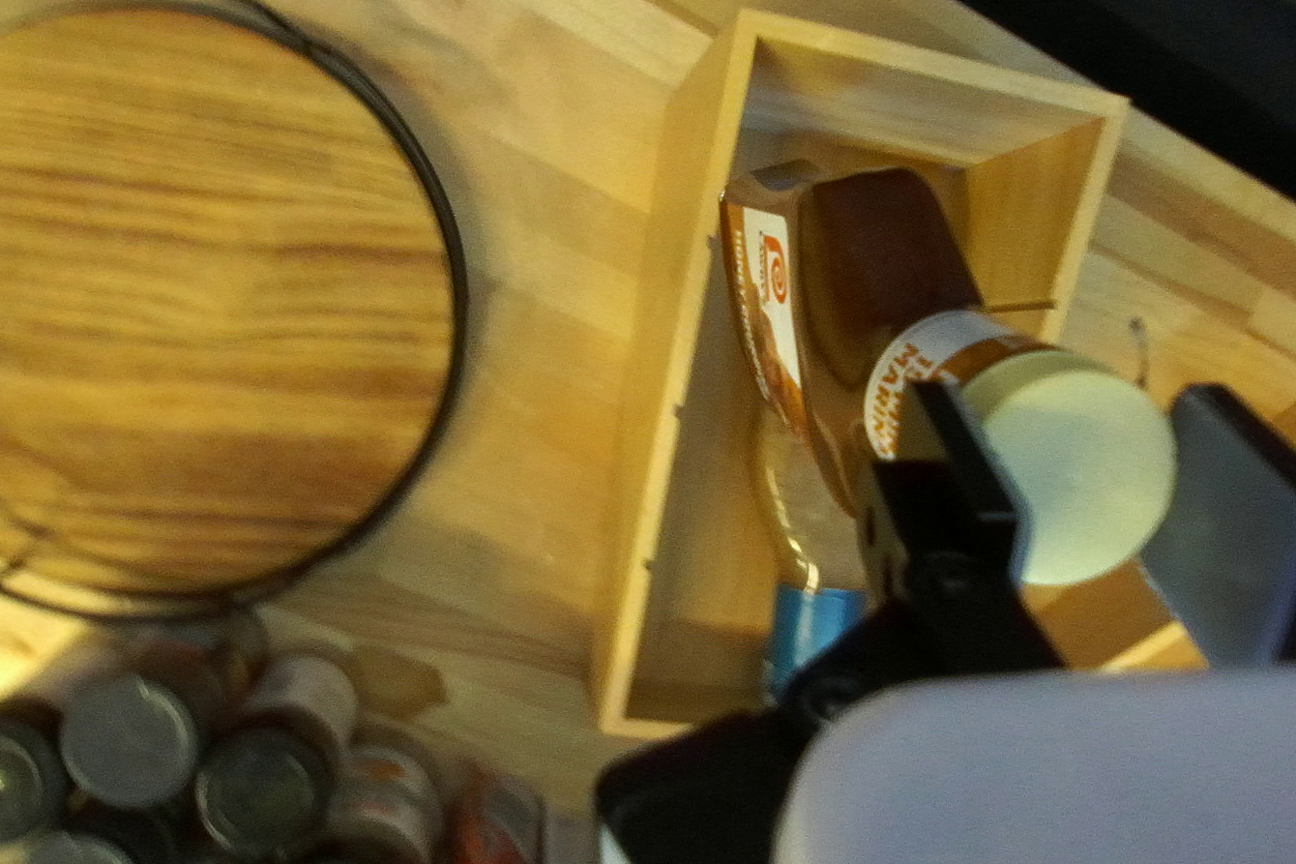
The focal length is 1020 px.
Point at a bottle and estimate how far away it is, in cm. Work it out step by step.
Pixel: (270, 765)
Edges: (219, 737), (337, 773)
Size in pixels = √((337 − 219)² + (773 − 737)²) = 123 px
True size ≈ 4.0 cm
Distance = focal length × true size ÷ size in pixels = 1020 × 4.0 ÷ 123 = 33.2 cm
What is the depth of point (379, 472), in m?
0.42
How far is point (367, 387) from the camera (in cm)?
41.9
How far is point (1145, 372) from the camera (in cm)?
51.6
